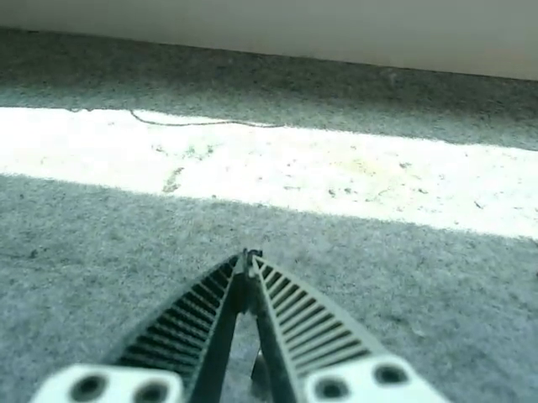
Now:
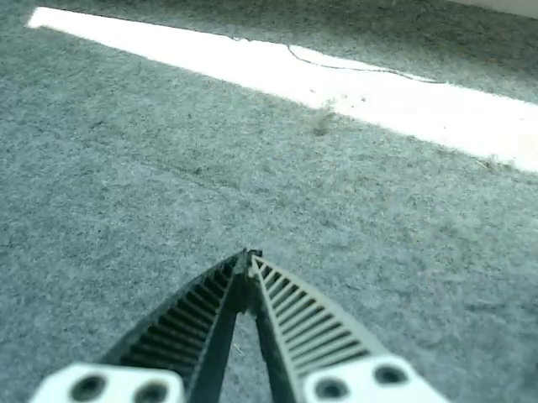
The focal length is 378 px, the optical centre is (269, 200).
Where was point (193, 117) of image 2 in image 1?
[26, 197]
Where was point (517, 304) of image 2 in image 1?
[374, 314]
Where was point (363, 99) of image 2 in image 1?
[210, 151]
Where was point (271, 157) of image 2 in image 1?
[119, 223]
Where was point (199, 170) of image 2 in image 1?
[35, 253]
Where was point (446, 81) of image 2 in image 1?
[285, 124]
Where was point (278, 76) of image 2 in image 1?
[122, 141]
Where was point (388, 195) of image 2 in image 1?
[243, 237]
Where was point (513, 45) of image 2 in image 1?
[337, 85]
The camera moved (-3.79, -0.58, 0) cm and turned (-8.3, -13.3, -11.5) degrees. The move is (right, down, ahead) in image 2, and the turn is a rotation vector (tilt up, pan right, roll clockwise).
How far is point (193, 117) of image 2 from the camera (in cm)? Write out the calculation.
Match in image 1: (26, 197)
Lens distortion: small
Corrected for the turn = (26, 197) rotated by (8.3, 13.3, 11.5) degrees = (142, 109)
Disparity in x = 142 − 193 = -51 px
Pixels from centre = 142 − 269 = -127 px
Depth = (focal length × move right − pixels from centre × move ahead) ÷ disparity = (378 × (-3.79) − (-127) × 0) ÷ (-51) = (-1432.62 − 0) ÷ (-51) = -1432.62 ÷ (-51) = 28.1 cm
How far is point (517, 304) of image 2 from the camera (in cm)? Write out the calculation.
Match in image 1: (374, 314)
Lens distortion: small
Corrected for the turn = (374, 314) rotated by (8.3, 13.3, 11.5) degrees = (448, 292)
Disparity in x = 448 − 517 = -69 px
Pixels from centre = 448 − 269 = 179 px
Depth = (focal length × move right − pixels from centre × move ahead) ÷ disparity = (378 × (-3.79) − 179 × 0) ÷ (-69) = (-1432.62 − 0) ÷ (-69) = -1432.62 ÷ (-69) = 20.8 cm
